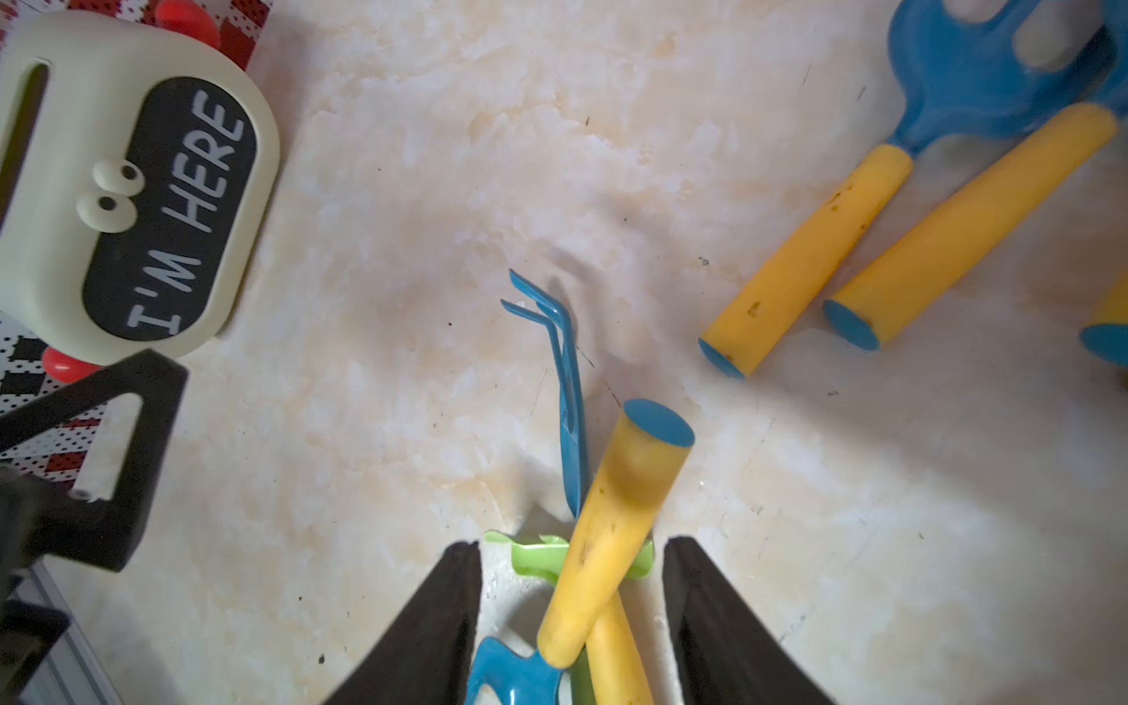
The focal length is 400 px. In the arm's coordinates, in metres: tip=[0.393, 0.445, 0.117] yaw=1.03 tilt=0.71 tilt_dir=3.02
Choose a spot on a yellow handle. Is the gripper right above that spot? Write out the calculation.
Yellow handle: pixel (749, 326)
Where the gripper would land: (611, 527)
Error right in the picture: about 0.050 m
Error up in the picture: about 0.070 m
Picture right, in the arm's axes = (cos(yaw), sin(yaw)) = (cos(1.03), sin(1.03)) = (0.515, 0.857)
Picture up, in the arm's axes = (-sin(yaw), cos(yaw)) = (-0.857, 0.515)
Move = error right * picture right + error up * picture up = 0.050 * (0.515, 0.857) + 0.070 * (-0.857, 0.515) = (-0.034, 0.079) m
Target = tip + move = (0.393, 0.445) + (-0.034, 0.079) = (0.359, 0.524) m
Distance to move = sqrt((-0.034)^2 + 0.079^2) = 0.086 m
Lined up (within 0.02 m)? 0.086 >= 0.02, so no
